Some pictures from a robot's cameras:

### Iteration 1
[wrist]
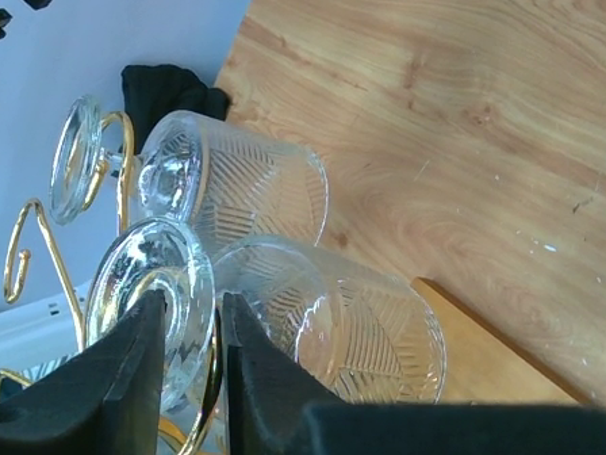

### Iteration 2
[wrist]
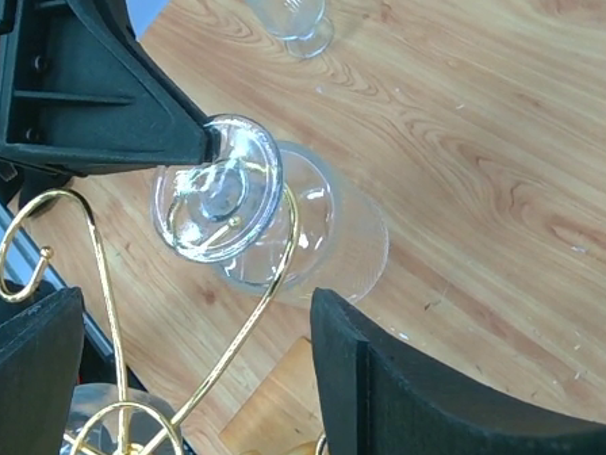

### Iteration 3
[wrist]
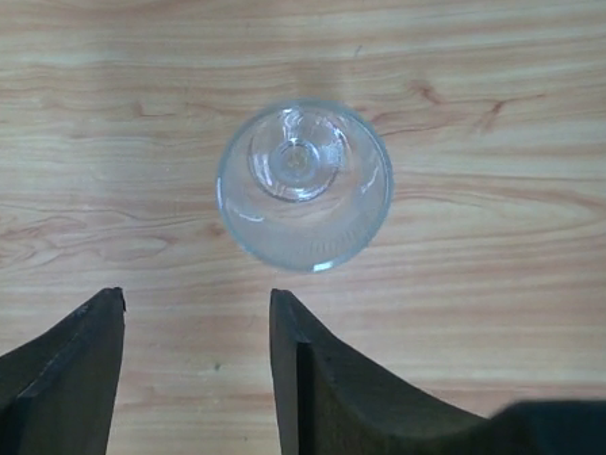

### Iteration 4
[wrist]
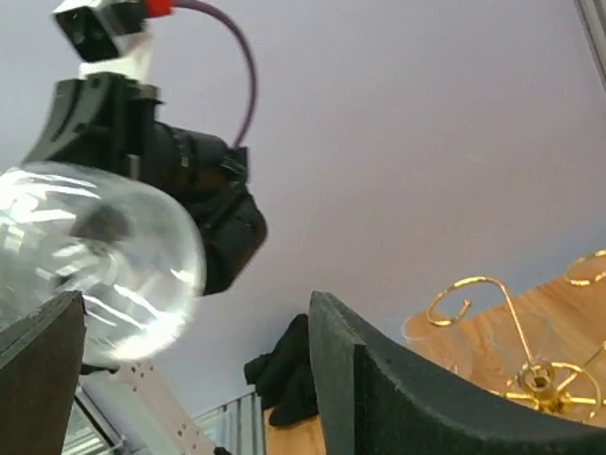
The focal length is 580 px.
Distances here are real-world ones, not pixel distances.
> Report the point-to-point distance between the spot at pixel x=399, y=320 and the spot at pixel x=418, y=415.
roughly 99.6 centimeters
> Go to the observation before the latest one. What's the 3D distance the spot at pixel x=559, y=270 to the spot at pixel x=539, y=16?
They're about 14.1 centimeters apart.
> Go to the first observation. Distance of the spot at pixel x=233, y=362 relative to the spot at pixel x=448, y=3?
It's about 51.3 centimeters.
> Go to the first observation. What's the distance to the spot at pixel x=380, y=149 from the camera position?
The camera is 56.6 centimeters from the spot at pixel x=380, y=149.
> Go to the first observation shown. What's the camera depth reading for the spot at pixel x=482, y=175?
I'd say 48.6 centimeters.
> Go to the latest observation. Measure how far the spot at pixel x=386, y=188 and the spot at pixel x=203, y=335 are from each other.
Close to 40.4 centimeters.
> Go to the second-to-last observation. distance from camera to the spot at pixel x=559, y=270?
I'd estimate 35.9 centimeters.
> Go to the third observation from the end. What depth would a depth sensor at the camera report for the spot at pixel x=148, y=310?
61.3 centimeters or so.
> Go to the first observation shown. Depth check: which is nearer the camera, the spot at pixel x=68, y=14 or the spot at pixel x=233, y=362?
The spot at pixel x=233, y=362 sits closer.
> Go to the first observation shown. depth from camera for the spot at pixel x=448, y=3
Looks like 53.8 centimeters.
